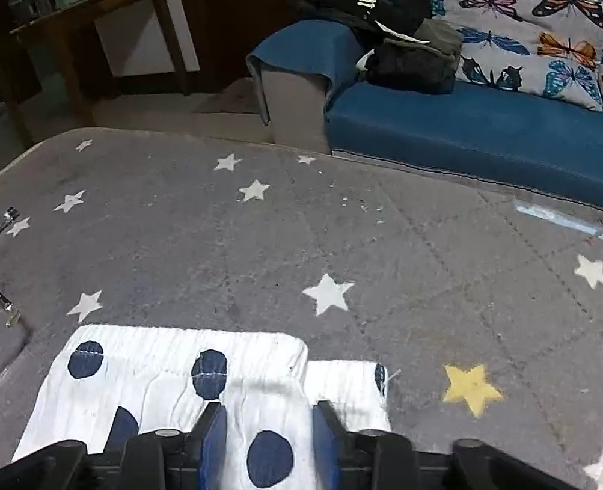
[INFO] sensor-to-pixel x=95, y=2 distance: 68.9 inches
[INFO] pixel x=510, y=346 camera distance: 7.0 inches
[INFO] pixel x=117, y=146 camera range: 15.9 inches
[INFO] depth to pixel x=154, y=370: 6.4 inches
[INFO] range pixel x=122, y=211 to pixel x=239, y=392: 8.1 inches
